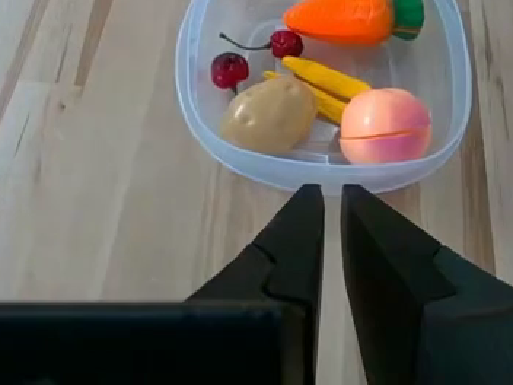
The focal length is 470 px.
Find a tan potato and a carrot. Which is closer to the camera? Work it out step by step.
Tan potato: pixel (268, 117), depth ≈ 27.2 cm
Carrot: pixel (353, 15), depth ≈ 30.5 cm
Depths: 27.2 < 30.5
Closer: tan potato
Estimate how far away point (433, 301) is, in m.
0.06
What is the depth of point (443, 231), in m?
0.29
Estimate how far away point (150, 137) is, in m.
0.30
